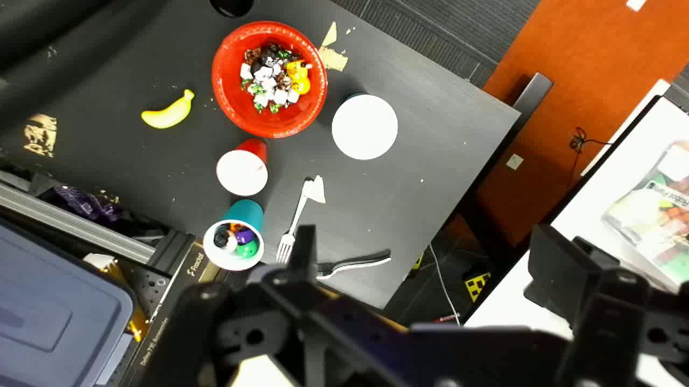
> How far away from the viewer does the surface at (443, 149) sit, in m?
Estimated at 0.736 m.
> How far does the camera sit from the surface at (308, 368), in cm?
The camera is 9.9 cm from the surface at (308, 368).
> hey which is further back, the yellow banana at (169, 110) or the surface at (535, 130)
Probably the surface at (535, 130).
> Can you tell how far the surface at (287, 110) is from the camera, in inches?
Roughly 26.3 in from the viewpoint.
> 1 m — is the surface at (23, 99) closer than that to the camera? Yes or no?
yes
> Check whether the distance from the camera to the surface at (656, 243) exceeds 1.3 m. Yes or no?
no
